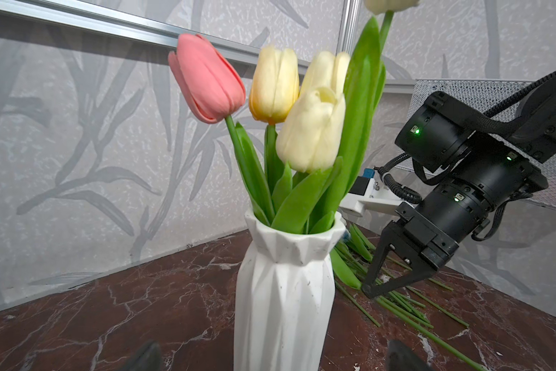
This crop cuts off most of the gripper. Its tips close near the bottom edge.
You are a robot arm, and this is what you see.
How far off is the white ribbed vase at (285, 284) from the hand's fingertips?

6.4 centimeters

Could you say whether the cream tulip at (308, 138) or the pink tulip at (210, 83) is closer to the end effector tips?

the cream tulip

